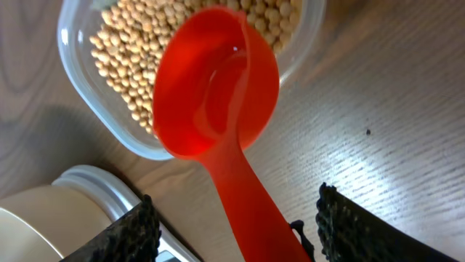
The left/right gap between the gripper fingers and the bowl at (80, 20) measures 10cm left.
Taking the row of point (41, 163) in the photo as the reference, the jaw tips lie below it.
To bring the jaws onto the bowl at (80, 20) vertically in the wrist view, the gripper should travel 7cm up.
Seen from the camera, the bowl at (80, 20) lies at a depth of 15cm.
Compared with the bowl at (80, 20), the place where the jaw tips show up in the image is lower.
